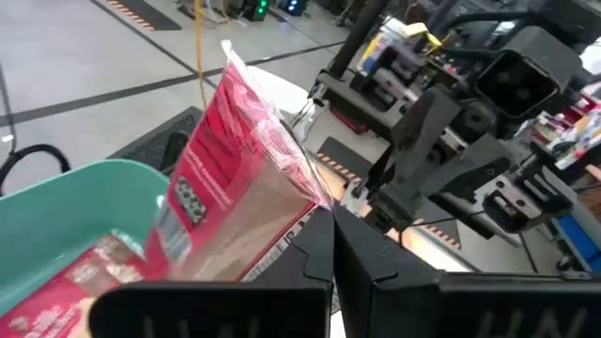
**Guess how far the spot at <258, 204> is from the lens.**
~12.5 cm.

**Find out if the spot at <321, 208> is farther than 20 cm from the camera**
No.

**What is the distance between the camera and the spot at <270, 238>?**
~11.8 cm.

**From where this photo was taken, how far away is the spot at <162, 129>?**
~101.2 cm.

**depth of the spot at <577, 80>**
~21.0 cm.

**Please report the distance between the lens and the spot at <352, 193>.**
~73.0 cm.

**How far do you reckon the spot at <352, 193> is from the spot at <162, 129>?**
~68.0 cm.

